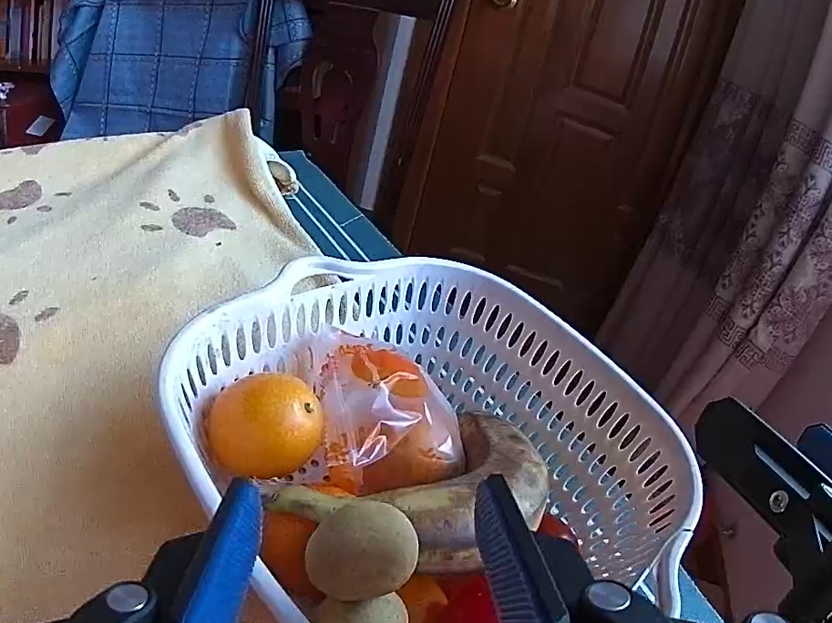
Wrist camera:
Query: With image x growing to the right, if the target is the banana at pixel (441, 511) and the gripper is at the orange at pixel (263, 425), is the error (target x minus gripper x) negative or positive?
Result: positive
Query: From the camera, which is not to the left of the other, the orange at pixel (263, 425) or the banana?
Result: the banana
